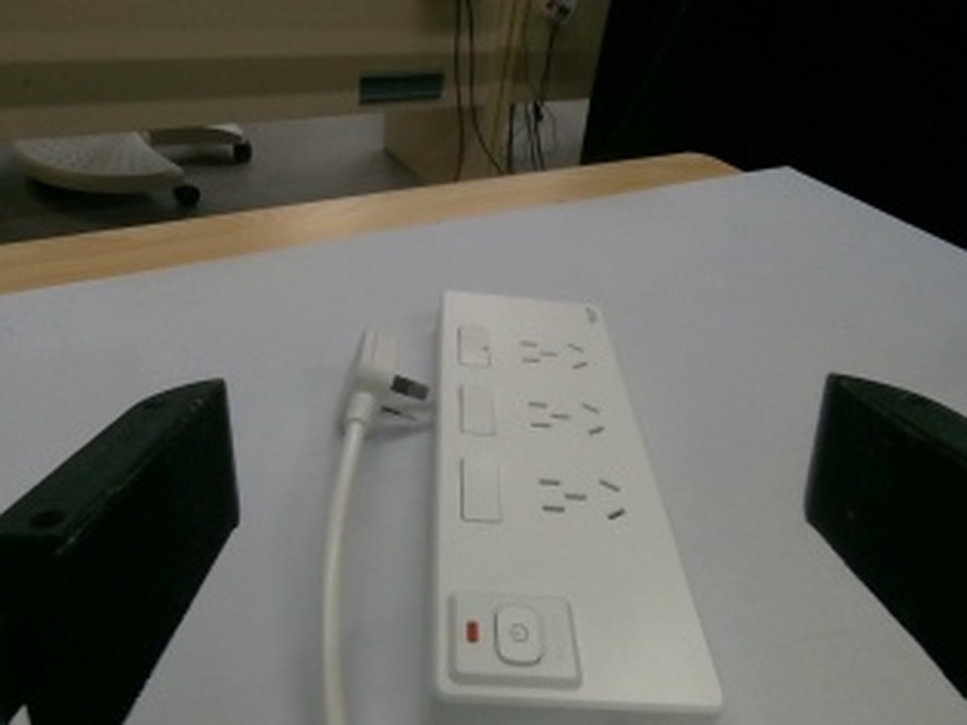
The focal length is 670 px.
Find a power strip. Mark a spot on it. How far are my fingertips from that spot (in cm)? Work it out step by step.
Where the fingertips would meet: at (505, 412), depth ≈ 11.4 cm
Power strip: at (563, 612), depth ≈ 20.6 cm
Forward = object depth − fingertip depth = 20.6 − 11.4 = 9.2 cm
Right of the fingertips ≈ 2.6 cm
Down from the fingertips ≈ 6.8 cm
Straight-line distance = √(forward² + right² + down²) = √(9.2² + 2.6² + 6.8²) = 11.7 cm
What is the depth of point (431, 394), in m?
0.319
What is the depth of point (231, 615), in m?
0.220
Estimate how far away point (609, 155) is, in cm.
158.1
